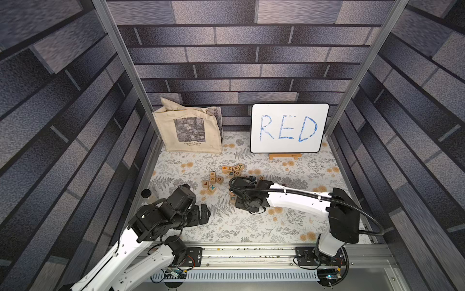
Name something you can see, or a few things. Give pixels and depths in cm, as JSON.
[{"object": "wooden whiteboard stand", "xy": [271, 156], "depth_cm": 106.8}, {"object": "beige canvas tote bag", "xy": [181, 127], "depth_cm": 100.8}, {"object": "whiteboard with RED", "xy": [291, 127], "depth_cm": 98.4}]
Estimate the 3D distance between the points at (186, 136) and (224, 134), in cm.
29.0
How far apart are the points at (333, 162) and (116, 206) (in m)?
1.20
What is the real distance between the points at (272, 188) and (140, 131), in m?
0.86
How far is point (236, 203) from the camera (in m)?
0.73
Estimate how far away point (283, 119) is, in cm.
96.7
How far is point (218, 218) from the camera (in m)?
0.86
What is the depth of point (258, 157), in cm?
109.6
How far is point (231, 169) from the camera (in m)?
1.01
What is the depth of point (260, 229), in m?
0.83
